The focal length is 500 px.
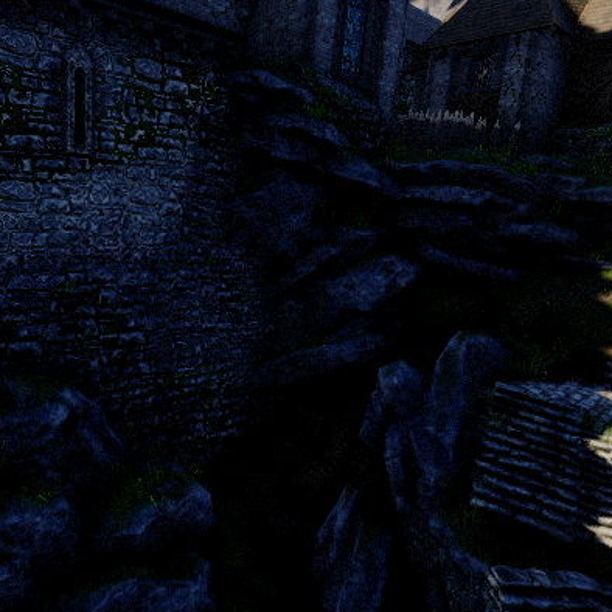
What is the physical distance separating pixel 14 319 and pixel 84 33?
7.72 m

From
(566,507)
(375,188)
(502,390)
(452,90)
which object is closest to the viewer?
(566,507)

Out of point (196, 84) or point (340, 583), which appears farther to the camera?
point (196, 84)

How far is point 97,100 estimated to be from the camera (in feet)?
43.1

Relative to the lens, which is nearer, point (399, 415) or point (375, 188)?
point (399, 415)

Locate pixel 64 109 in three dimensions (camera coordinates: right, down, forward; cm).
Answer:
(-636, -516, 1255)

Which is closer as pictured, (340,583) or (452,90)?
(340,583)

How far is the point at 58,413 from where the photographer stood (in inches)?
457

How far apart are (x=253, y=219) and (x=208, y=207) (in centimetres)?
165

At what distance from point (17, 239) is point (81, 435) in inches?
213

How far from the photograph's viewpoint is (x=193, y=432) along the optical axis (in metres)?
16.5

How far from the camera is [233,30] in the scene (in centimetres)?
1505

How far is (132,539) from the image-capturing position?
12.0 meters

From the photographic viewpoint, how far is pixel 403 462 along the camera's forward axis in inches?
552

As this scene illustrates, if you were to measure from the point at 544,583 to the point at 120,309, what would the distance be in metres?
12.2

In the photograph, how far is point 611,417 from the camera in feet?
45.3

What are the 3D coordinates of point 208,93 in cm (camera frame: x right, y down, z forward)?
(-311, -670, 1542)

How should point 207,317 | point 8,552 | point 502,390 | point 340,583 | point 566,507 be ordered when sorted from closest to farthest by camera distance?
1. point 8,552
2. point 566,507
3. point 340,583
4. point 502,390
5. point 207,317

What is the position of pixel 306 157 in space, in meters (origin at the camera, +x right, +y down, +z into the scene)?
(-0.03, -5.09, 16.97)

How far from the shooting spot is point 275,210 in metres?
17.1

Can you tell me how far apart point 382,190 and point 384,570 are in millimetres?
12153

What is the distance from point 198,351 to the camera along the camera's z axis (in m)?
16.4

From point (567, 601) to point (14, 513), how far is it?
11346 millimetres
